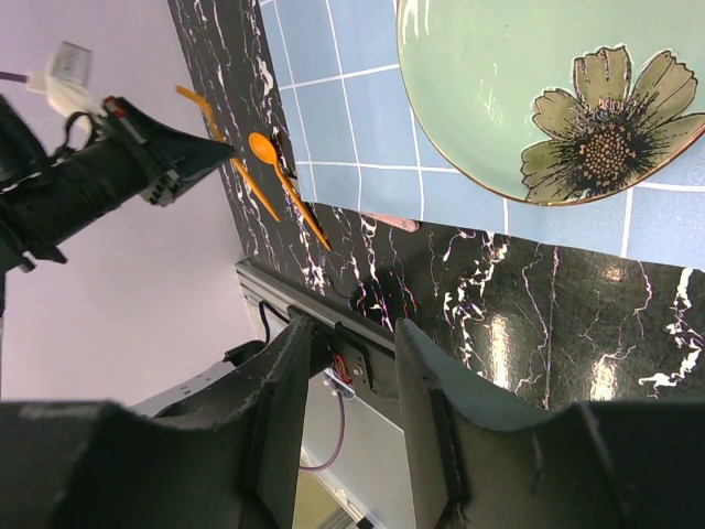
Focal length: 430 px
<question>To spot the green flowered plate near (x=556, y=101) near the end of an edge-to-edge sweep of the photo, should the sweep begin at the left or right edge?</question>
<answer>left</answer>
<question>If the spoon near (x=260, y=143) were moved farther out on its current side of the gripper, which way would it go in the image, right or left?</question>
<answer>left</answer>
